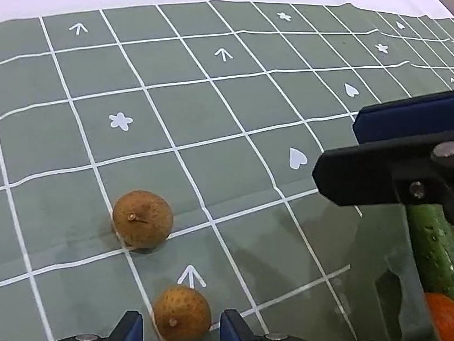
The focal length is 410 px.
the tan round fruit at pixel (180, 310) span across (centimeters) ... 2.5
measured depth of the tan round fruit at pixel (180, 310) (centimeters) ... 16.6
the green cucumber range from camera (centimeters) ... 17.0
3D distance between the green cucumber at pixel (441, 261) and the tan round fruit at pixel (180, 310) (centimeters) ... 12.7
